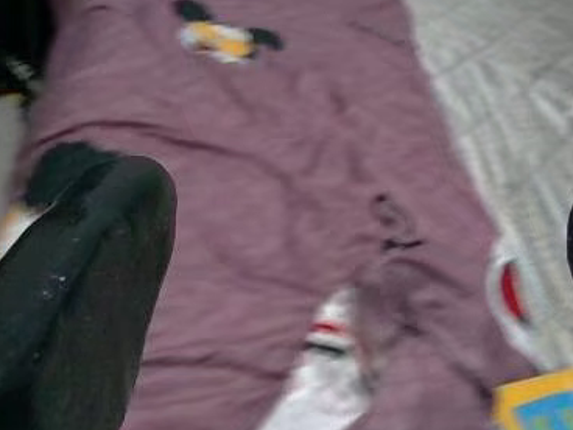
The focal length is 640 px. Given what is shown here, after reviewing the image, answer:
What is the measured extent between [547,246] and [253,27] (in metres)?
0.417

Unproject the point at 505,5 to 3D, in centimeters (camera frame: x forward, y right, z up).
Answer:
(99.4, 36.1, 34.5)

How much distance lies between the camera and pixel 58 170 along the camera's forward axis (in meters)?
0.536

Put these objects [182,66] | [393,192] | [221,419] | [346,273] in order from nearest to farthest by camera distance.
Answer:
[221,419]
[346,273]
[393,192]
[182,66]

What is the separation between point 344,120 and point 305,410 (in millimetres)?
339

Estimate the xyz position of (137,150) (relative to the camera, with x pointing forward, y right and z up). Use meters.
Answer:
(0.555, -0.128, 0.056)

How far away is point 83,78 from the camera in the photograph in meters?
0.633

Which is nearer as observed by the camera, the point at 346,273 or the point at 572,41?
the point at 346,273

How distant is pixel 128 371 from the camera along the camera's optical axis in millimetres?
89

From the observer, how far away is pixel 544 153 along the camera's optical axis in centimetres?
69.8

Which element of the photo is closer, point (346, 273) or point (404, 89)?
point (346, 273)

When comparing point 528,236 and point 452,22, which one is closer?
point 528,236

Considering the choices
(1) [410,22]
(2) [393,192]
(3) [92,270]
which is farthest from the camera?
(1) [410,22]

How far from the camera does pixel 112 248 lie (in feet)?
0.252

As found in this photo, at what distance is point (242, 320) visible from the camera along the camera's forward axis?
430 millimetres

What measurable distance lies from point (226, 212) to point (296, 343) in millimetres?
143

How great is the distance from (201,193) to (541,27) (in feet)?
2.296

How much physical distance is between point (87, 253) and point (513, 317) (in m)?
0.452

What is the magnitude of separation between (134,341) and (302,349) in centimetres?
31.9

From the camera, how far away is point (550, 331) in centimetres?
51.3

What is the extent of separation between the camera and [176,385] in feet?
1.268

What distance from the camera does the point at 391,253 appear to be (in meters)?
0.493

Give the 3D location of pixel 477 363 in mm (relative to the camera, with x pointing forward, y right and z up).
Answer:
(383, 116, -90)
